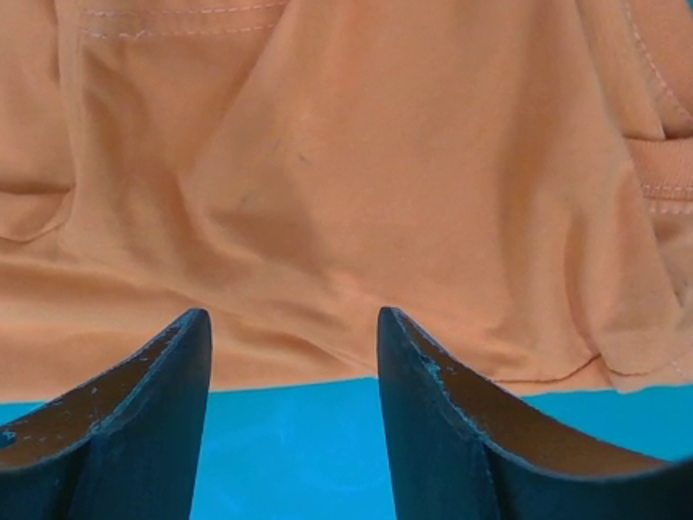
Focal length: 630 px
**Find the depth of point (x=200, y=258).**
roughly 7.8 in

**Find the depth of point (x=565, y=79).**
roughly 7.3 in

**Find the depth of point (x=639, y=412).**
roughly 8.9 in

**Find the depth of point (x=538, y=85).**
roughly 7.4 in

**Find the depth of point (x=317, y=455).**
roughly 8.8 in

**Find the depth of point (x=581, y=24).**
roughly 7.2 in

